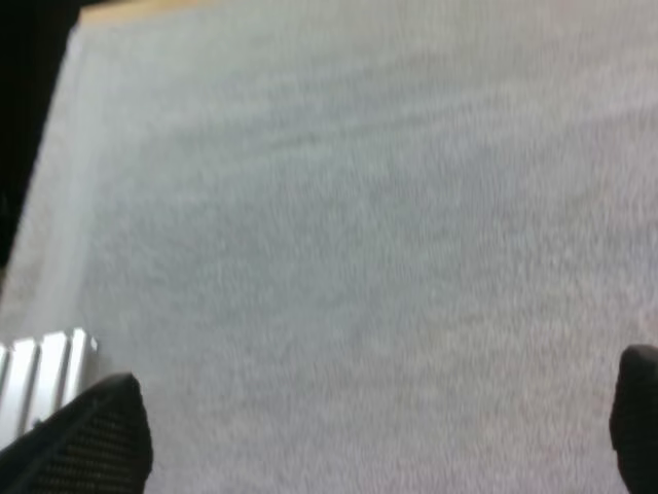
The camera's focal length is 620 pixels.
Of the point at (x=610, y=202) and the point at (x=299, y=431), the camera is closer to the point at (x=299, y=431).
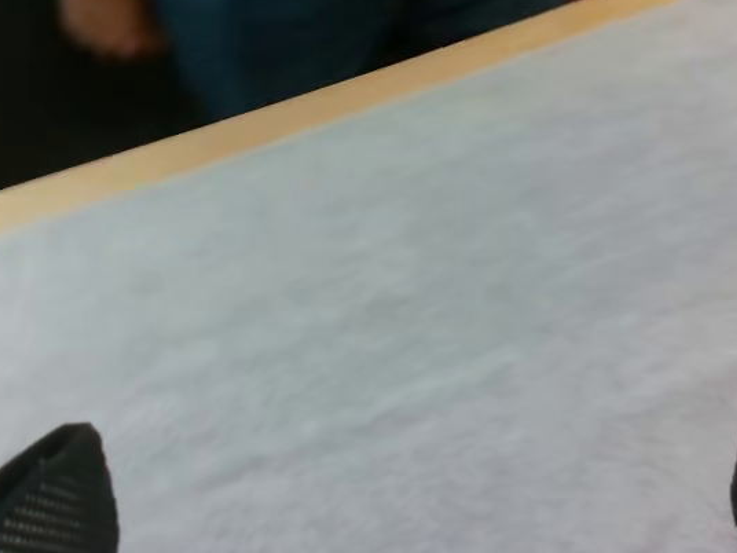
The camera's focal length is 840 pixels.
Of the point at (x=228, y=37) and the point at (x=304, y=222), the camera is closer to the point at (x=304, y=222).
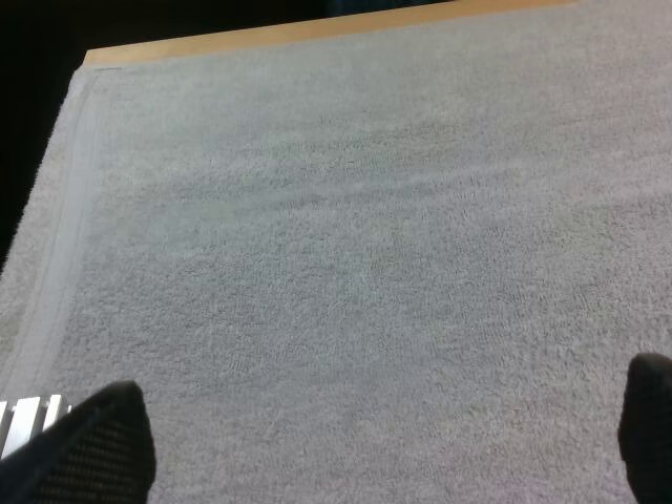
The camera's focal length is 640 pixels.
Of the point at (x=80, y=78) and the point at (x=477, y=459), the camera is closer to the point at (x=477, y=459).
